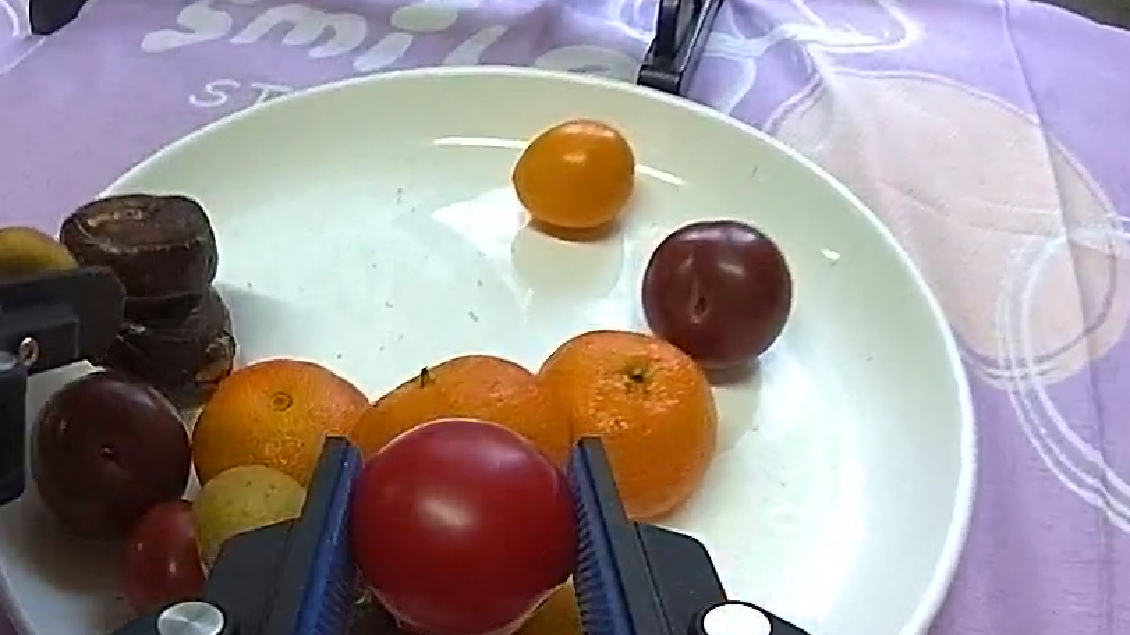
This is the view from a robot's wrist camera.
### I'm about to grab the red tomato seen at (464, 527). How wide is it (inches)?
1.1 in.

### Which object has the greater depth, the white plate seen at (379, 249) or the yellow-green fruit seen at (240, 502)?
The white plate.

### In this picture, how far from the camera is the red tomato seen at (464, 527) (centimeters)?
9.6 cm.

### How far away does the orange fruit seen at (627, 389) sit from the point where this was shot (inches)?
7.1 in.

